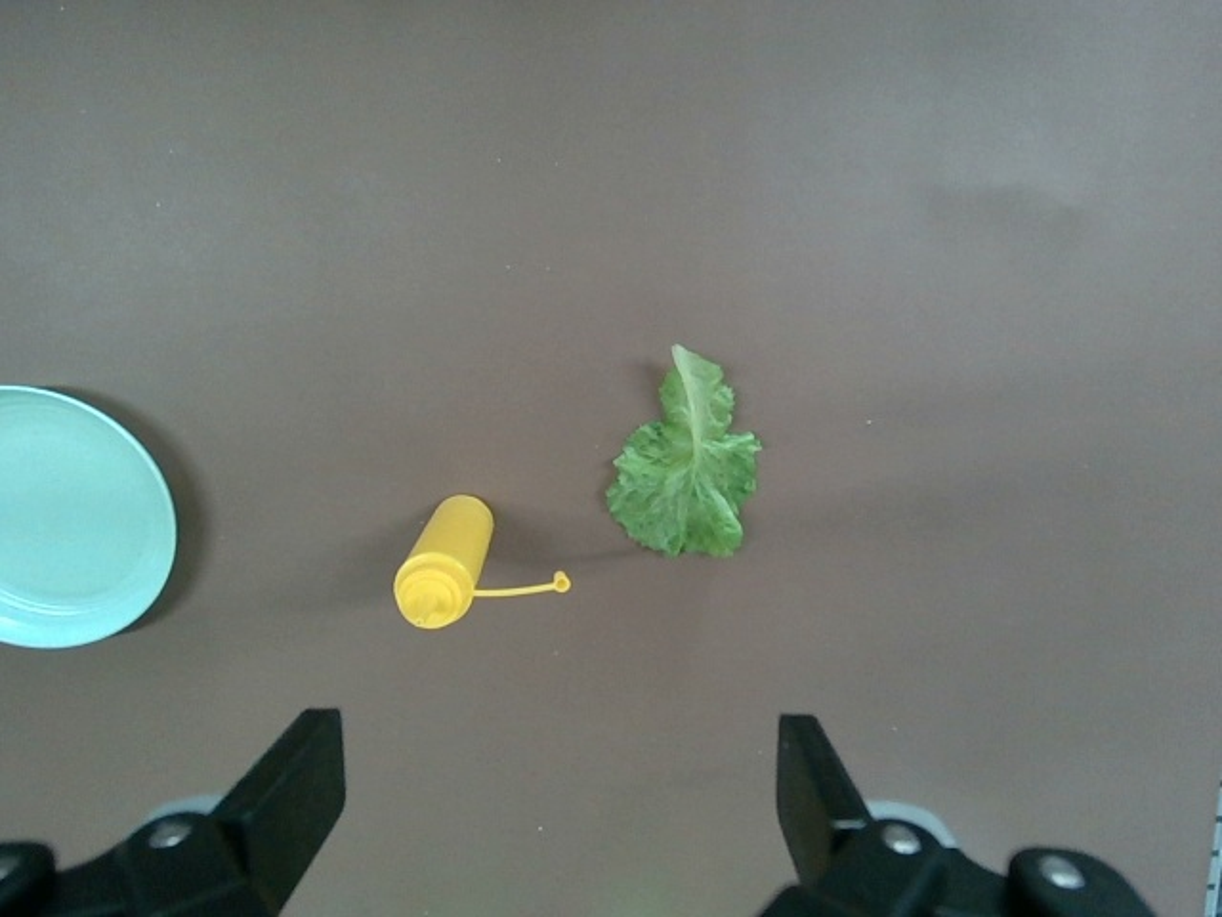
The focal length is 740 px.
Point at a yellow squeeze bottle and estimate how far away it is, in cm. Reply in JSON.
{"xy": [440, 574], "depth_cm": 43.2}
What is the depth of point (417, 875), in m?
0.65
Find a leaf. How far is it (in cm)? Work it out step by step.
Pixel: (680, 488)
Edge pixels: (654, 548), (732, 392)
Size in the image = sqrt((732 - 654)**2 + (548 - 392)**2) = 174 px
Physical size ~ 13.6 cm
Depth = focal length * physical size / size in the image = 740 * 13.6 / 174 = 57.8 cm
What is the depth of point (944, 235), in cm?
55.8
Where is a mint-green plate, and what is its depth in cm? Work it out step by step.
Pixel: (86, 507)
Edge pixels: (87, 405), (87, 642)
Size in the image = 642 - 405 = 237 px
Physical size ~ 18.2 cm
Depth = focal length * physical size / size in the image = 740 * 18.2 / 237 = 56.8 cm
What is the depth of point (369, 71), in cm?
50.1
